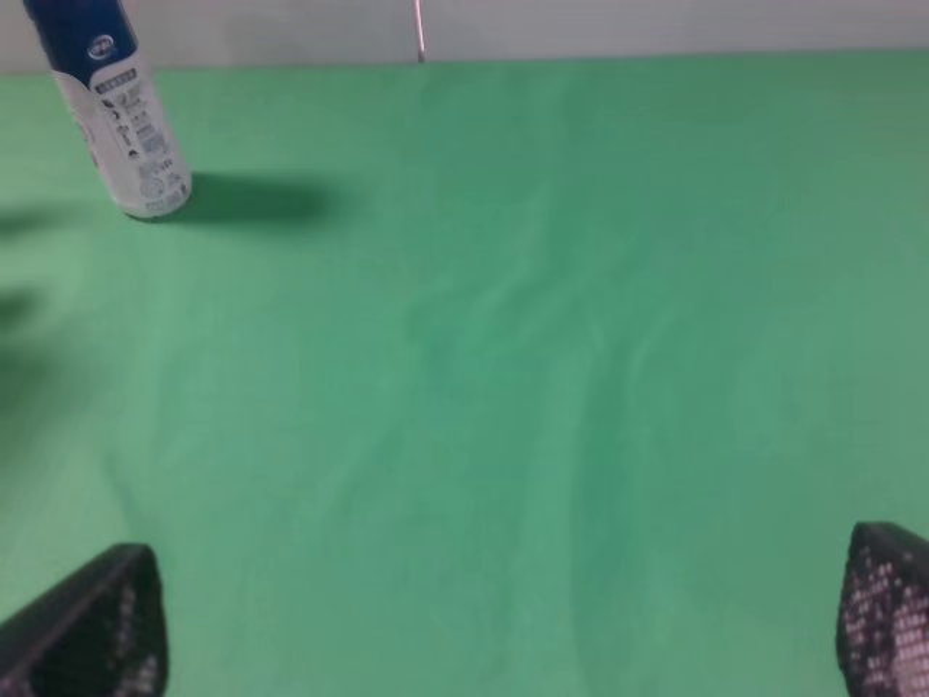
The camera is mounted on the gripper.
To bring the fingertips to the blue-capped white bottle near (x=89, y=39), the gripper must move 19.6 centimeters left, 4.9 centimeters up and 38.6 centimeters forward.
